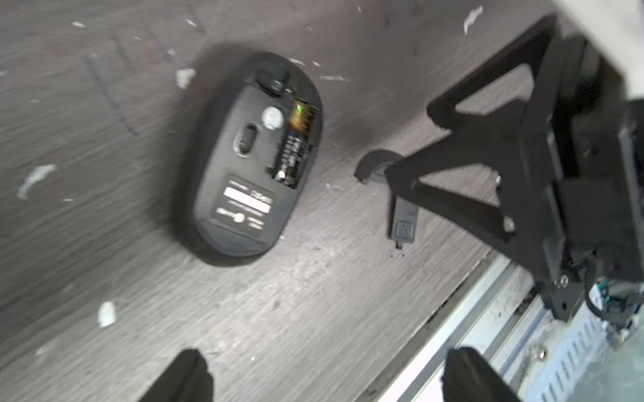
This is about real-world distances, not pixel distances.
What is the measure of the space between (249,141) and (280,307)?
3.40 inches

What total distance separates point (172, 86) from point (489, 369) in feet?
0.561

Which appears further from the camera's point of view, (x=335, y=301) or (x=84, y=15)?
(x=335, y=301)

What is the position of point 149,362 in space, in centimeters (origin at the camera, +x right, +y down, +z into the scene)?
(-7.6, 6.5, 18.8)

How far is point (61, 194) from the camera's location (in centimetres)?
16.9

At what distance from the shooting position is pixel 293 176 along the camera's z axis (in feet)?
0.649

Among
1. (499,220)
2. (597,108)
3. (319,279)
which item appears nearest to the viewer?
(597,108)

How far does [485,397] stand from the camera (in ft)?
0.265

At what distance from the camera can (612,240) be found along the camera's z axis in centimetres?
13.8

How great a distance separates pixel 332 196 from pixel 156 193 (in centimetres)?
9.7

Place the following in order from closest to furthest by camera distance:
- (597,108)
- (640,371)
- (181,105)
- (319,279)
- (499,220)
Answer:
(597,108) < (499,220) < (181,105) < (319,279) < (640,371)

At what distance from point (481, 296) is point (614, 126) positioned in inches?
8.03

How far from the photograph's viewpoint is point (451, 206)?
182 mm

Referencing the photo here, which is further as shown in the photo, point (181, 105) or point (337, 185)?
point (337, 185)

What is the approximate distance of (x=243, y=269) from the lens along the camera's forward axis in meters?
0.210

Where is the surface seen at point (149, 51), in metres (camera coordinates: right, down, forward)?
(-0.083, -0.068, 0.186)

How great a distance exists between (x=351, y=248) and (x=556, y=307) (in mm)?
192

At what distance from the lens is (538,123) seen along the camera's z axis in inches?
5.05

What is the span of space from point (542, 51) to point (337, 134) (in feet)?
0.376

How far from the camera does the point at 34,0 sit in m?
0.162

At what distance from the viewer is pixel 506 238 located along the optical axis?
0.550 ft

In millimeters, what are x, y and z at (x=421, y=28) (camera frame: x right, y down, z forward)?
(72, -117, 278)

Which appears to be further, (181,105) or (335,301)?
(335,301)
